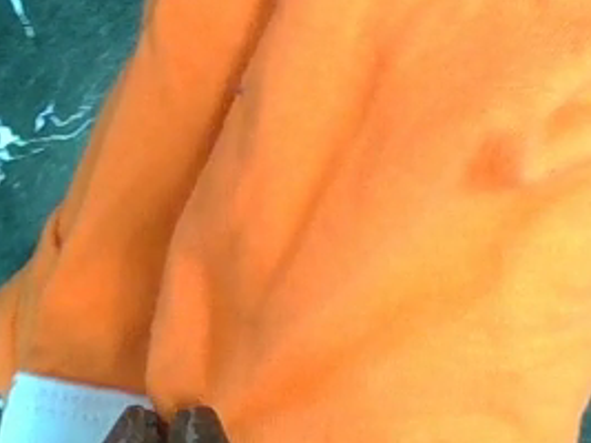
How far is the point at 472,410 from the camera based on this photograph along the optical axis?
14.1 cm

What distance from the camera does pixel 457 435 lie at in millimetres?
141

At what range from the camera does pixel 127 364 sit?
153 millimetres

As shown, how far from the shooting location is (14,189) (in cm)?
18.3

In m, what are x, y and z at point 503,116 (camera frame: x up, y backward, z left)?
(0.014, -0.138, -0.029)

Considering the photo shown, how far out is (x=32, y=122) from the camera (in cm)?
18.0

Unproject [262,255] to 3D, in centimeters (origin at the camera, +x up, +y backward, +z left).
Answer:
(-0.5, -14.3, 0.5)

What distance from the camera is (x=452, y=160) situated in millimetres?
139

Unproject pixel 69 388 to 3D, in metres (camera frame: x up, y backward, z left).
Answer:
(-0.027, -0.154, 0.037)

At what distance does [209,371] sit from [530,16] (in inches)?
2.69

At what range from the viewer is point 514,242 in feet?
0.46

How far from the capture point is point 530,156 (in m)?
0.14

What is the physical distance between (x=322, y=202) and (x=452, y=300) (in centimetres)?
2.3

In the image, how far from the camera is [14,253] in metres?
0.19

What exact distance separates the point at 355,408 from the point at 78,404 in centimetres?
4.6

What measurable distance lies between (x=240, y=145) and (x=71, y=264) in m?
0.03

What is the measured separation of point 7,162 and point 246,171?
6.2 cm
